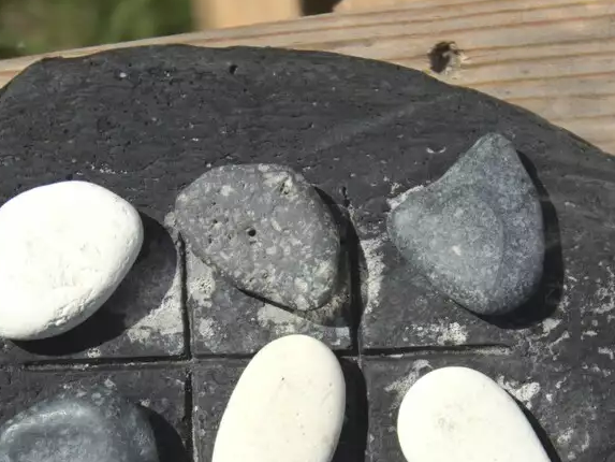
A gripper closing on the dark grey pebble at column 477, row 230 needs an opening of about 3 cm.
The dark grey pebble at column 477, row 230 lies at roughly 47 cm from the camera.
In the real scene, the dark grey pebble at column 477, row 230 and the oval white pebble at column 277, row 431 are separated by 7 cm, point to point.
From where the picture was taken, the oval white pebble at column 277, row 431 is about 46 cm away.
